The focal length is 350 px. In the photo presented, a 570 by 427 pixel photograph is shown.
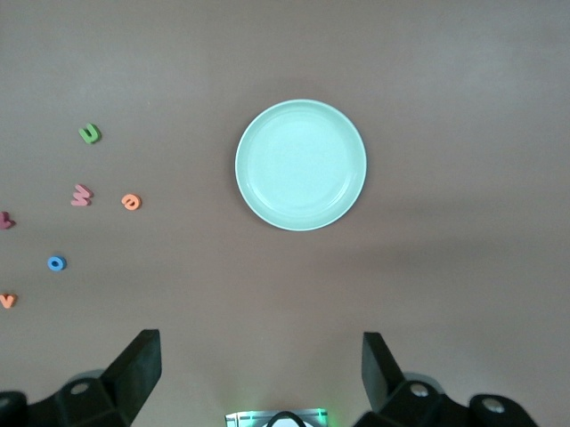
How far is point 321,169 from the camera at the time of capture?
21.21 inches

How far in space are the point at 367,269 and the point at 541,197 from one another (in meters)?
0.309

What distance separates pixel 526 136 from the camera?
53.9 cm

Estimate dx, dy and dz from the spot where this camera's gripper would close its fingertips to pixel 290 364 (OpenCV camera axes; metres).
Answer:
(0.017, 0.217, 0.471)

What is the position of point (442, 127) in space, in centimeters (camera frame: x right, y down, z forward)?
(24.1, -13.6, 53.3)

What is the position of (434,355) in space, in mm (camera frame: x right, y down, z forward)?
(272, 260, 633)

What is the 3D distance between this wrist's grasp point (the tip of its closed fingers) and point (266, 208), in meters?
0.390

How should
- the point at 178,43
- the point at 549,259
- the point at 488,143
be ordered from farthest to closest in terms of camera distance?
the point at 549,259
the point at 488,143
the point at 178,43

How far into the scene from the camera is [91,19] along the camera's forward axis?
1.594 feet

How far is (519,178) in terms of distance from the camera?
555 millimetres

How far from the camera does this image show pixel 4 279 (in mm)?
582

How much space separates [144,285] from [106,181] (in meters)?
0.186

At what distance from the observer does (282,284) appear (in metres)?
0.593

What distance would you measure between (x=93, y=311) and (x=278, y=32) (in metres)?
0.554

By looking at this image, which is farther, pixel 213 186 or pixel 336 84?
pixel 213 186

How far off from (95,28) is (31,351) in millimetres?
565

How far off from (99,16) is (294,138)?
326 millimetres

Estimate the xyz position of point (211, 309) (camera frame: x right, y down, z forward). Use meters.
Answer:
(-0.133, 0.165, 0.603)

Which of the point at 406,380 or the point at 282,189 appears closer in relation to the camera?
the point at 406,380

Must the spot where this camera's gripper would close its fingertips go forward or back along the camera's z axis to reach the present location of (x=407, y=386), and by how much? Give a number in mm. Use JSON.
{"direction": "back", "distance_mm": 57}

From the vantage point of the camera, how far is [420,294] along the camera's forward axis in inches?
23.68

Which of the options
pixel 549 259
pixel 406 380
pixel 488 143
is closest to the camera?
pixel 406 380

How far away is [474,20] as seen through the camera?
49.7 centimetres

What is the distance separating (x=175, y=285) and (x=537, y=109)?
650 mm

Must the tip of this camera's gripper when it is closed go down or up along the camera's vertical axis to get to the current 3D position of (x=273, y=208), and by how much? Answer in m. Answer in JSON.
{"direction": "up", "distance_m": 0.070}

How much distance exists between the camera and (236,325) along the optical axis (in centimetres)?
61.1

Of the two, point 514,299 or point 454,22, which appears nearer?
point 454,22
